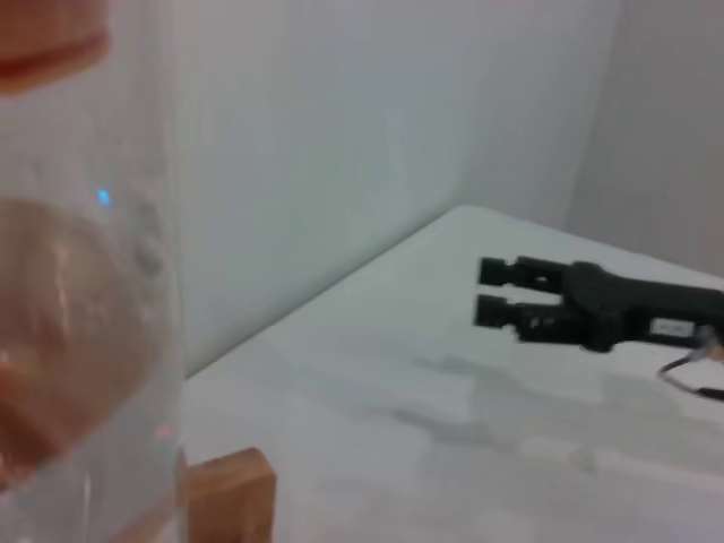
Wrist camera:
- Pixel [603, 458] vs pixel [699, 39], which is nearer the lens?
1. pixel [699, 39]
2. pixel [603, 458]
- 2
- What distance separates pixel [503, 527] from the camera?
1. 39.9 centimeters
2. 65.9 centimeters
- 1
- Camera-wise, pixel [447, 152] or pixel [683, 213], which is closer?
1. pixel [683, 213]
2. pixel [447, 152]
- 2
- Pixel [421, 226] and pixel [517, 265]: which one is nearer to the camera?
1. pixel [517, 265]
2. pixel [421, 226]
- 1
